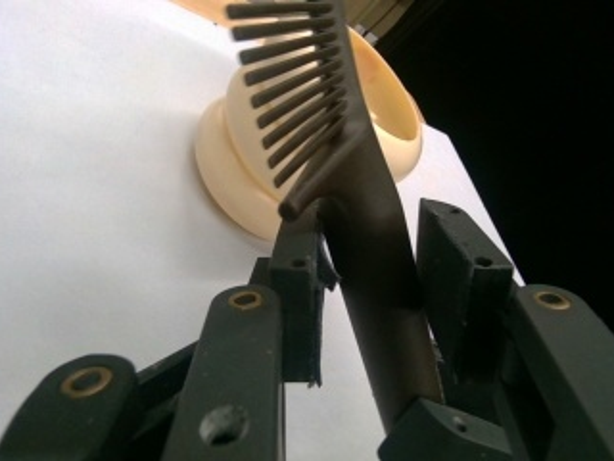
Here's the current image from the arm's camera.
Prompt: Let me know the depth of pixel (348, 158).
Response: The camera is 0.091 m from pixel (348, 158).

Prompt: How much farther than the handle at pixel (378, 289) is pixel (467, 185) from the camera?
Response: By about 0.461 m.

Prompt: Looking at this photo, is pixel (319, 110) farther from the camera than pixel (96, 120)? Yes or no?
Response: No

